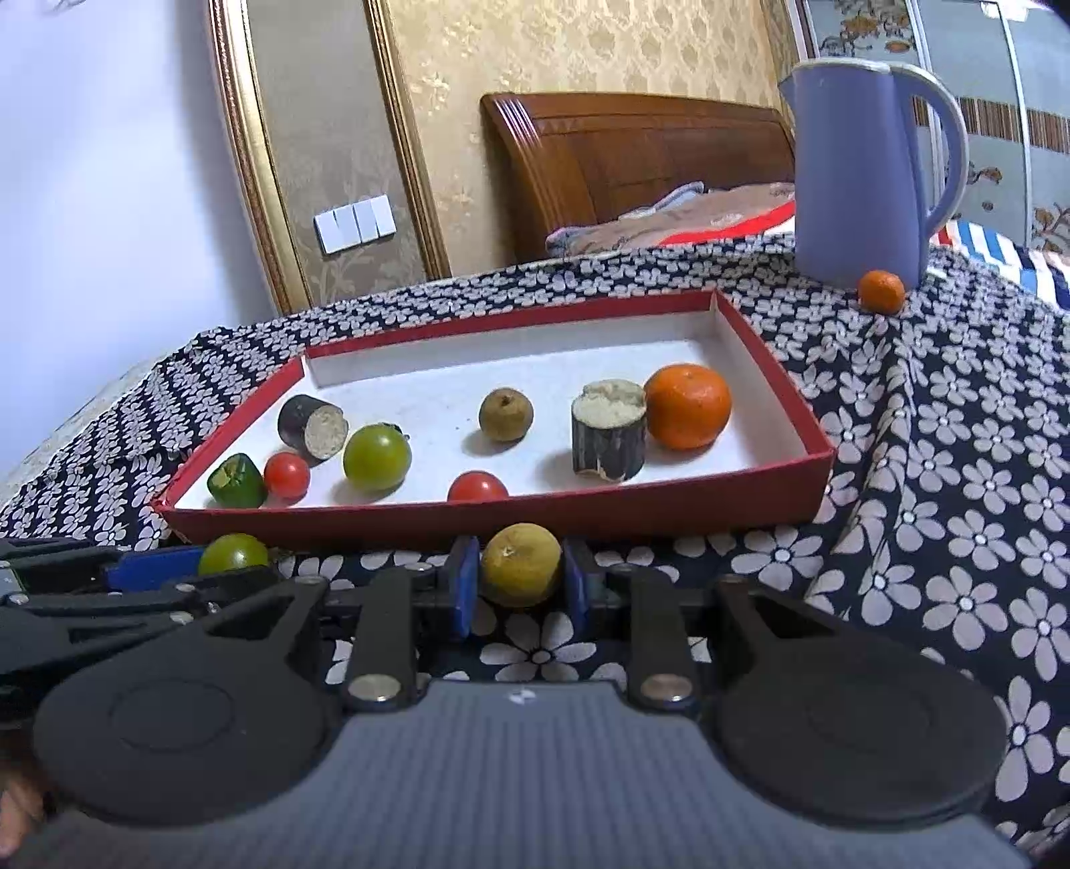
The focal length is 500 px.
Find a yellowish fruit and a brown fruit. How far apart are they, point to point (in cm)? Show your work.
Yellowish fruit: pixel (521, 556), depth ~ 12.9 cm
Brown fruit: pixel (507, 414), depth ~ 24.9 cm
Offset in the image plane ~ 4.0 cm
Depth offset = 24.9 - 12.9 = 12.0 cm
Total distance = sqrt(offset in the image plane**2 + depth offset**2) = sqrt(4.0**2 + 12.0**2) = 12.6 cm
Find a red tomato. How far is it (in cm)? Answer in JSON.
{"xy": [287, 474], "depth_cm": 24.4}
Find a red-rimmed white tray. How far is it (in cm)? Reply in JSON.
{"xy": [425, 378], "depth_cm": 35.5}
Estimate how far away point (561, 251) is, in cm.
114.6
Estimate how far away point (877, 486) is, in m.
0.151
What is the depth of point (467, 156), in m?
1.138
